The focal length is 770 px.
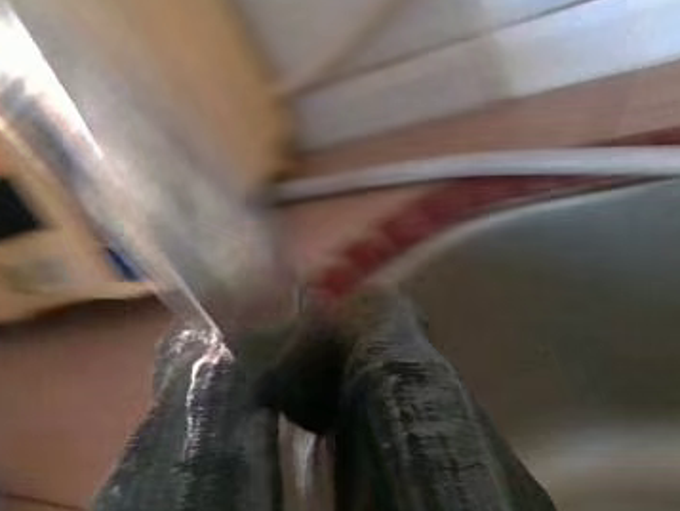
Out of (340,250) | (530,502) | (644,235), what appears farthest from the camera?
(340,250)

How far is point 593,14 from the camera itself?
361 mm

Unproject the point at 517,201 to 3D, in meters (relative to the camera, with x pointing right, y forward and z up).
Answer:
(0.072, 0.329, 0.022)

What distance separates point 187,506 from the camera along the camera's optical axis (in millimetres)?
59

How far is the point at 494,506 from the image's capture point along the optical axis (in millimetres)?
62

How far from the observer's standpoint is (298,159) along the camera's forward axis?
0.45m

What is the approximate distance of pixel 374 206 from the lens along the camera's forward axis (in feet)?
1.22

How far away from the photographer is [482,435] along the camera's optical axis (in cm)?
6.8

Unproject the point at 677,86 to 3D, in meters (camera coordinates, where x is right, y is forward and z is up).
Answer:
(0.137, 0.337, 0.069)

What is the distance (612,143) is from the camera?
32.6cm

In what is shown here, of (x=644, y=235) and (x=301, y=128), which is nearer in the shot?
(x=644, y=235)

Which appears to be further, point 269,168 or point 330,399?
point 269,168

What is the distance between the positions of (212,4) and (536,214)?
0.20m

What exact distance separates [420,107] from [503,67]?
0.161ft

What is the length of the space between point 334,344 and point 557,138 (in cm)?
28.6

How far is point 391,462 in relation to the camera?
6.5cm

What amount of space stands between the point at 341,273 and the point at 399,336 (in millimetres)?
259
